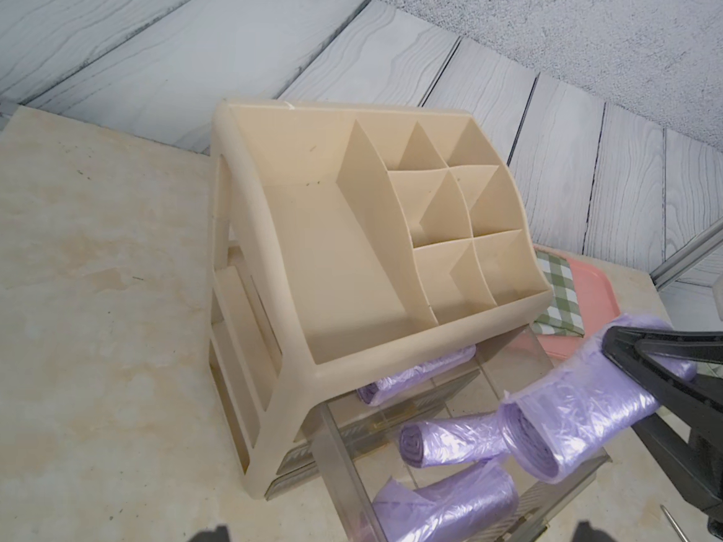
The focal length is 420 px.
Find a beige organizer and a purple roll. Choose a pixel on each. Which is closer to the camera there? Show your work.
Beige organizer: at (376, 267), depth ≈ 28.5 cm
Purple roll: at (562, 417), depth ≈ 20.1 cm
Depths: 20.1 < 28.5
Closer to the camera: purple roll
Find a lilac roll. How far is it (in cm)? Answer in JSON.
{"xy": [433, 441], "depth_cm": 26.6}
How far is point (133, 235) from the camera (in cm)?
48.4
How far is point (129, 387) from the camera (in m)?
0.403
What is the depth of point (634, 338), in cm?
20.3
